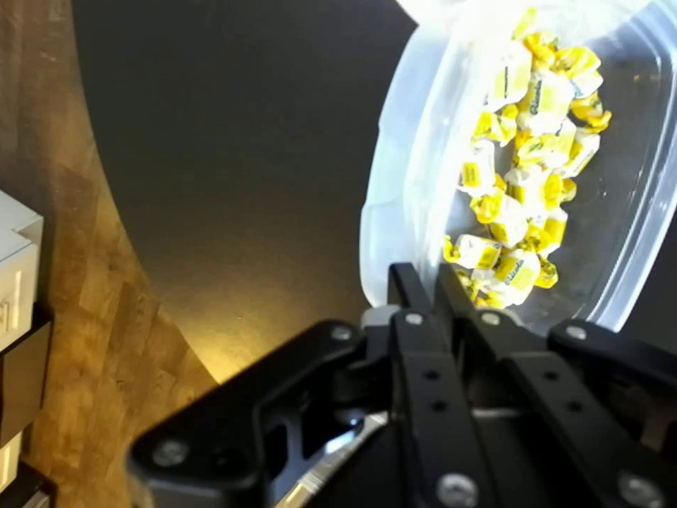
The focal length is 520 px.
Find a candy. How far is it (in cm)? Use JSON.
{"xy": [544, 104], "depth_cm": 20.8}
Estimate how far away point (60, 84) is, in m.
1.35
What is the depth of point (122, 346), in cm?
183.4
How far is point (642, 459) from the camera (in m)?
0.07
